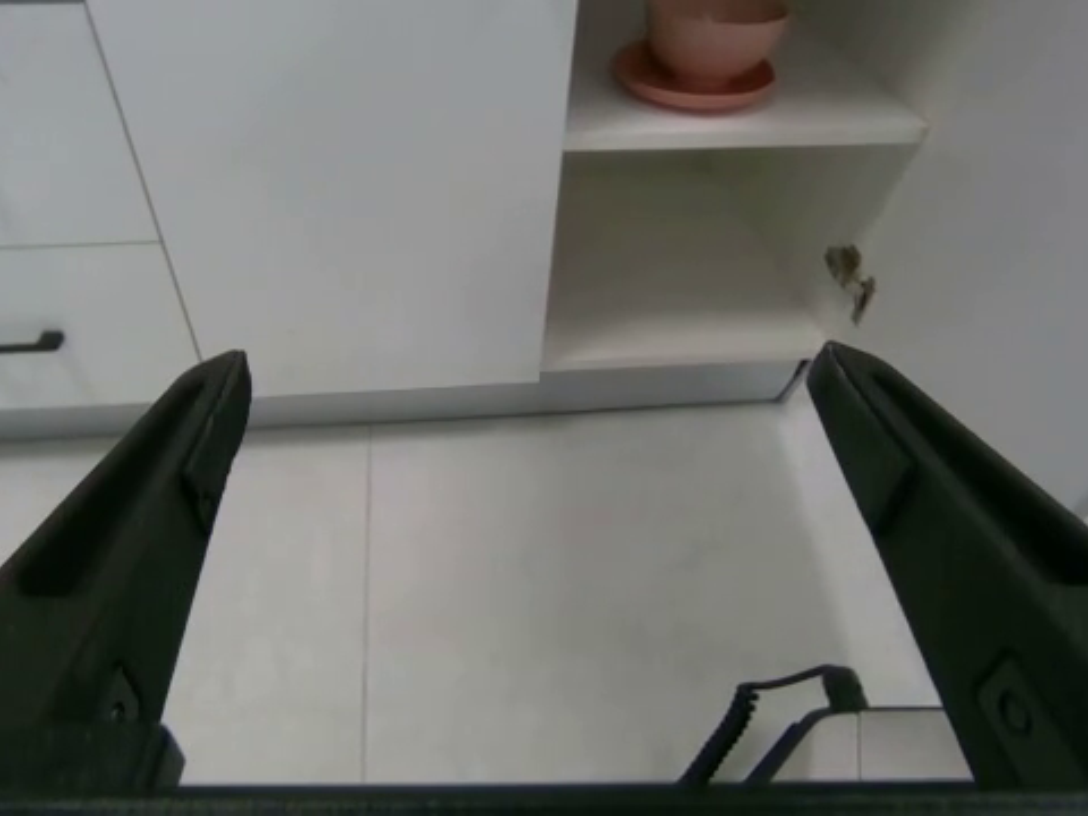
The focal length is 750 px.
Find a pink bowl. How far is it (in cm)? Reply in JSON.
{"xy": [715, 37], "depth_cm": 71.9}
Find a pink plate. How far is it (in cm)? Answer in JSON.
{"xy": [638, 71], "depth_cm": 77.4}
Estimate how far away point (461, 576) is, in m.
0.824
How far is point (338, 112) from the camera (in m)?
0.648
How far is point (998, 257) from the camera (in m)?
0.683
